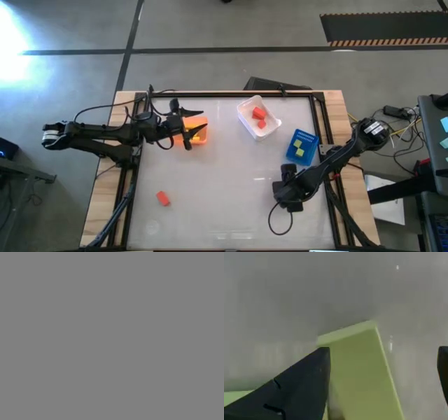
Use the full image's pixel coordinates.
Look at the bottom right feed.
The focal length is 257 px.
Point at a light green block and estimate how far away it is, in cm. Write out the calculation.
Location: (361, 383)
Edges: (333, 392), (391, 374)
Apparent span = √((391 - 333)² + (392 - 374)²) = 61 px
Actual span ≈ 3.1 cm
Distance from the camera = focal length · actual span / apparent span = 257 · 3.1 / 61 = 13.1 cm
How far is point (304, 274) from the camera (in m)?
0.126
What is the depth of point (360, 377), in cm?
13.1
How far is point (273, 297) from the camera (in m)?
0.128
